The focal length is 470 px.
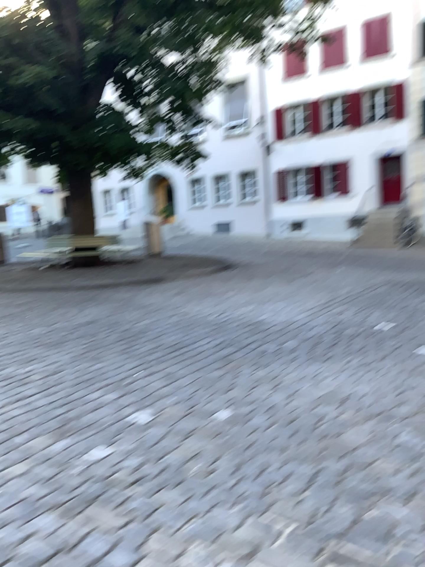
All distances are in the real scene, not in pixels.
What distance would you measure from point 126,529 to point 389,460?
1381mm

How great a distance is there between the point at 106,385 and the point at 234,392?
987 mm

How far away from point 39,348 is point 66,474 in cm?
242

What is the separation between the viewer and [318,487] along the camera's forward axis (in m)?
2.21

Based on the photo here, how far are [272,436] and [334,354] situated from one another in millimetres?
1684

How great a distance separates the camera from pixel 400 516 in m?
1.99

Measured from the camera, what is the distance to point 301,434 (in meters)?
2.74

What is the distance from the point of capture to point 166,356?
14.1ft

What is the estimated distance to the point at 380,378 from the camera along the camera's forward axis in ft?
11.8

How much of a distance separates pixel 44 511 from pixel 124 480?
379 mm

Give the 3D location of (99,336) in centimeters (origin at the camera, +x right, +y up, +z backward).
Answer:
(-117, -62, -493)

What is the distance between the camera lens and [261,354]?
4.29 meters

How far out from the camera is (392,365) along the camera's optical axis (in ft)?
12.8

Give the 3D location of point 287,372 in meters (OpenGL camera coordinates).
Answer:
(0.61, -0.76, -3.81)

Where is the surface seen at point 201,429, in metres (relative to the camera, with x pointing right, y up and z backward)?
(-0.06, -0.91, -2.81)

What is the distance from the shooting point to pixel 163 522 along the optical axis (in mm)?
1967

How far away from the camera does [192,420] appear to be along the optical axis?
2.93 m

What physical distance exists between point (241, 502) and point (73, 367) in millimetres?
2345
